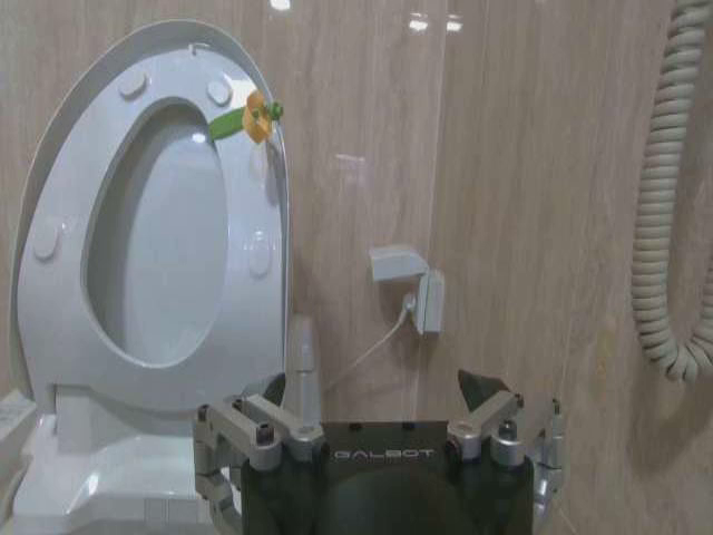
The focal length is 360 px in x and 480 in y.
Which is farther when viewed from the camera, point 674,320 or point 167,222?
point 167,222

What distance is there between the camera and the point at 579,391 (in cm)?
32.7

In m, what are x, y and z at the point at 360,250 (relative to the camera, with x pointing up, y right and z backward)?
(0.048, 0.000, -0.830)

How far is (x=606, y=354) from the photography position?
0.298 meters

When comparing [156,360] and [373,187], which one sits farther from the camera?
[373,187]

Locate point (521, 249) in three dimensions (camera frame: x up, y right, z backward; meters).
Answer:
(0.028, 0.201, -0.449)

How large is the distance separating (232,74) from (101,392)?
39.9 centimetres

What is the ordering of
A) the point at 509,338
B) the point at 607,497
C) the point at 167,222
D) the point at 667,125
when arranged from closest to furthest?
1. the point at 667,125
2. the point at 607,497
3. the point at 509,338
4. the point at 167,222

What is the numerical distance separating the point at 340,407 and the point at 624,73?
718 mm

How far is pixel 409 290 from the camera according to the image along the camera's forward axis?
819 mm

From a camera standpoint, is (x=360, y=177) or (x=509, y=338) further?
(x=360, y=177)

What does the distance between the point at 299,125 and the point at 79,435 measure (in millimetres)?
586

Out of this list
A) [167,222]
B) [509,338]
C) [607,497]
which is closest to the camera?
[607,497]

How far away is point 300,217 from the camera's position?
828 millimetres

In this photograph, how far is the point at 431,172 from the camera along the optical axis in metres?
0.816

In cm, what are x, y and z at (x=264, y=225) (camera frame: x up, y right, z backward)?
(5.6, -13.4, -50.8)

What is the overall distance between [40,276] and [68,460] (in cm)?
20.8

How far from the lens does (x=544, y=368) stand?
384mm

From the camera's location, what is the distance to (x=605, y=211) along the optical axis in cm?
31.1

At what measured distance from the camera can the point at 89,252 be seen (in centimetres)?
52.0

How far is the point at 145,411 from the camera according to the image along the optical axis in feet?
1.766

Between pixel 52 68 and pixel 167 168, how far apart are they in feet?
1.593

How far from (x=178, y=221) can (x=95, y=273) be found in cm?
12.8
